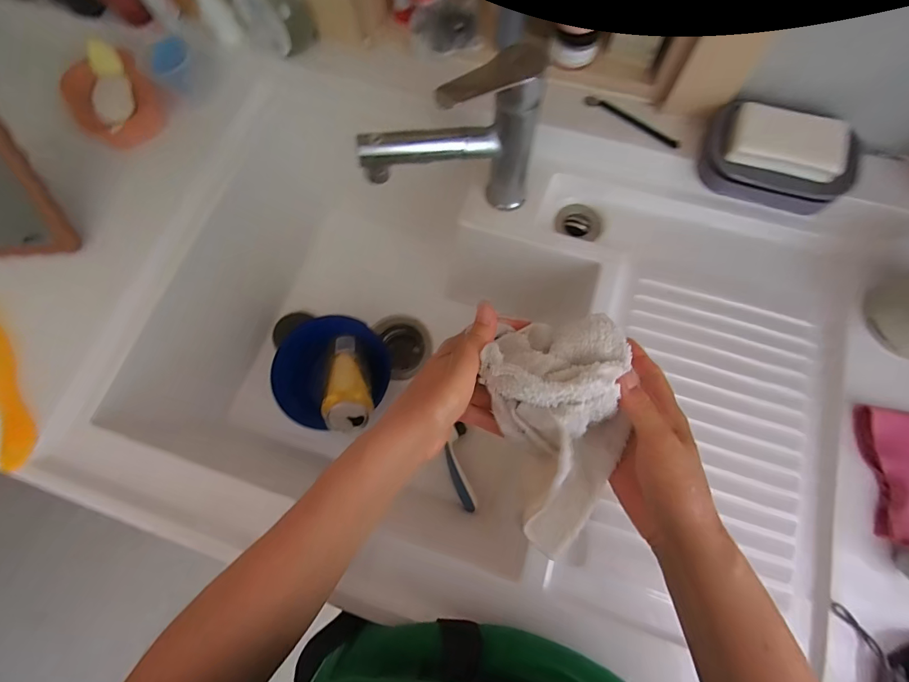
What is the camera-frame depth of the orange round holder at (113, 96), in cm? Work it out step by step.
Opposite edges: (87, 44), (158, 134)
Real size across the line of sight ≈ 15.0 cm
Apparent size = √((158 - 87)² + (134 - 44)²) = 115 px
Focal length ≈ 410 px
Depth = focal length · real size / apparent size = 410 · 15.0 / 115 = 53.5 cm
